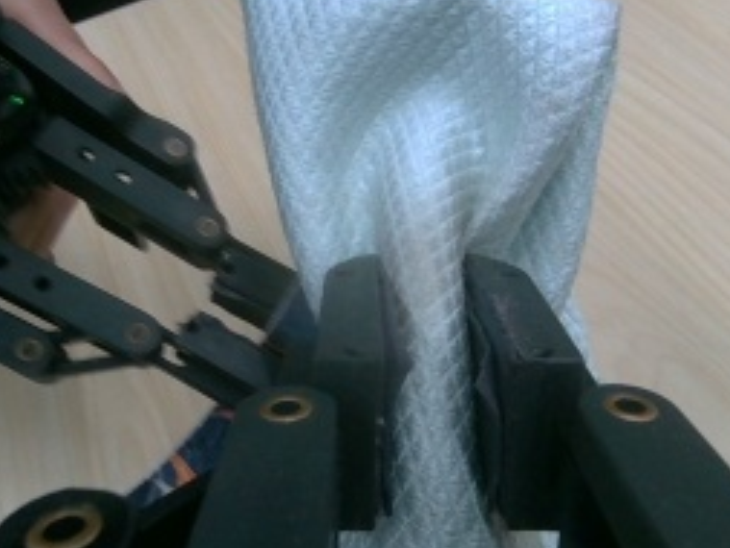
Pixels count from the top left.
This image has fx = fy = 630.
### Distance from camera: which is greater, pixel (134, 168) or pixel (157, 111)?
pixel (157, 111)

### Please determine how far apart pixel (157, 235) and pixel (50, 171) are.
1.1 inches

### Distance from camera to pixel (405, 10): does it exceed 2 inches? Reply YES or NO.
YES

### What's the 3D distance pixel (647, 425) to pixel (405, 10)?
2.7 inches

